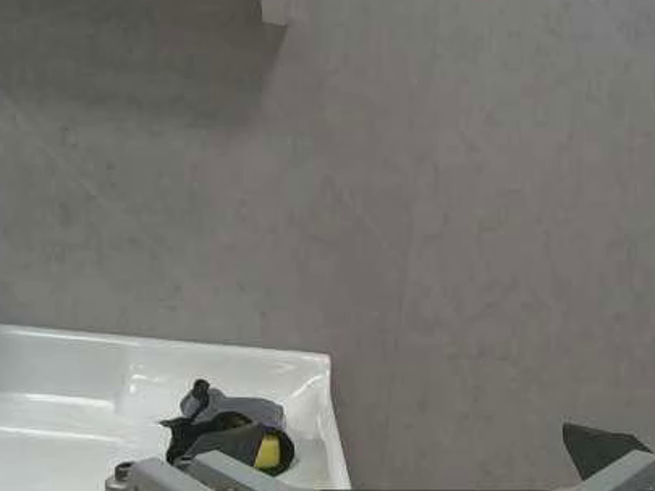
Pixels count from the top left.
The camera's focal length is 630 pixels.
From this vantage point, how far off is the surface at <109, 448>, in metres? Depth: 0.599 m.
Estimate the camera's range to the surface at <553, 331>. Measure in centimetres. Roughly 76.2 cm.
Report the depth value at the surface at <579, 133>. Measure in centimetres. About 75.7 cm.
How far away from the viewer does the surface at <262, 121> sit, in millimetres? Looks like 730 mm.
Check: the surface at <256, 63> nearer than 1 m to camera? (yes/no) Yes.
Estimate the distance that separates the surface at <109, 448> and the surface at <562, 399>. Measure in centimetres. Close to 52.9 cm.
